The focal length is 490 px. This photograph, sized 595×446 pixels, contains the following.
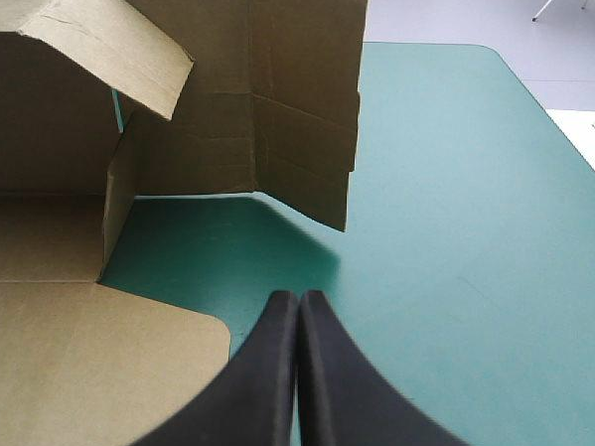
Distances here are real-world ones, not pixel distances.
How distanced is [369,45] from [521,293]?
464 mm

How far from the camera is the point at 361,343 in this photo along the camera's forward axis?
32.1cm

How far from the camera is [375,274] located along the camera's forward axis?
366 millimetres

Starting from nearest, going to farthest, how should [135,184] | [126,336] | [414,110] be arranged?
[126,336] → [135,184] → [414,110]

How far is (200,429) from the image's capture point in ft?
0.22

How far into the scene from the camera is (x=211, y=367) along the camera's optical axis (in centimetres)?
30.0

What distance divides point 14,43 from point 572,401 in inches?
16.43

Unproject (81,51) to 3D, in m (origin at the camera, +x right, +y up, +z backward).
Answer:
(-0.109, 0.087, -0.245)

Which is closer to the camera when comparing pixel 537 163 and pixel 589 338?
pixel 589 338

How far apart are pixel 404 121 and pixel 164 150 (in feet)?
0.91

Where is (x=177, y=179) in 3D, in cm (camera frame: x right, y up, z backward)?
(-10.0, 3.6, -40.5)

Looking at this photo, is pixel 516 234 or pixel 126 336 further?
pixel 516 234

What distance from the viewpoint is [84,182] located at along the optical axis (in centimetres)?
40.9

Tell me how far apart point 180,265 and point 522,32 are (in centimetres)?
282.2

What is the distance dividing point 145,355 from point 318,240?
15.3cm

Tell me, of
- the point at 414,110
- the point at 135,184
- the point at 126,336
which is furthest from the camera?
the point at 414,110

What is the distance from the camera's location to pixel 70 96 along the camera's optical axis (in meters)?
0.35

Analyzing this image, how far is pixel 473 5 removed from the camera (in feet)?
9.31

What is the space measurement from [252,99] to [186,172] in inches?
3.42

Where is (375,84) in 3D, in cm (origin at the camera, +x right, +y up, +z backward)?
(9.8, 17.2, -60.5)

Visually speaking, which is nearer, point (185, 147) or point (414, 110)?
point (185, 147)

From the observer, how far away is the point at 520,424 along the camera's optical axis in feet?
0.94

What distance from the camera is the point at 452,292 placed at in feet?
1.17
